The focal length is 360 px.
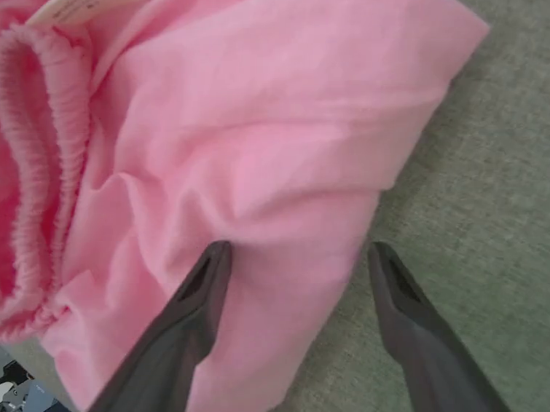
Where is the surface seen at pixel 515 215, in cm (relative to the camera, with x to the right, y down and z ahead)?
(6.7, 0.3, 9.6)

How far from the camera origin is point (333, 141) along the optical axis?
0.090 meters

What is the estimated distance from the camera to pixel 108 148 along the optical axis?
0.415 feet

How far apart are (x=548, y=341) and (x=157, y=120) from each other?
5.16 inches

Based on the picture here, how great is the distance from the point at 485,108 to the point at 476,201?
0.087 feet

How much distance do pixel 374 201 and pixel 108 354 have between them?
0.320 ft

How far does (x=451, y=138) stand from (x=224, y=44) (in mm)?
69

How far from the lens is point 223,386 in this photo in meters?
0.112

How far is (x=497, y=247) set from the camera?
0.098 meters

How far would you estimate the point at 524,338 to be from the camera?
9.7cm

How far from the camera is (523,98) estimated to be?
94 mm

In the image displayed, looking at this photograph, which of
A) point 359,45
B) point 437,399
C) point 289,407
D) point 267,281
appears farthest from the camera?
point 289,407

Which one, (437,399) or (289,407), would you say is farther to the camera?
(289,407)

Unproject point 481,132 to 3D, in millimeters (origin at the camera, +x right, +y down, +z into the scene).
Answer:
(58, -21, 98)

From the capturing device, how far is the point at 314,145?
9.1 cm

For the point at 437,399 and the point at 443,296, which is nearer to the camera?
the point at 437,399

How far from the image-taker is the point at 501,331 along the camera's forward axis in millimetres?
99

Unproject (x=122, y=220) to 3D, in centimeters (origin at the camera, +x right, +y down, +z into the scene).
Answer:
(-5.2, 0.5, 12.5)

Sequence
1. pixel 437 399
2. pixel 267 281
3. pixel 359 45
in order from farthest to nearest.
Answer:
pixel 267 281 → pixel 359 45 → pixel 437 399

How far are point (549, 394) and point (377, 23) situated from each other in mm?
113

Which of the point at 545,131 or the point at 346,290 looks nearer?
the point at 545,131

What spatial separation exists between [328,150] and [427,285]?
5.3cm

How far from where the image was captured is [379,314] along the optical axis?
91 millimetres
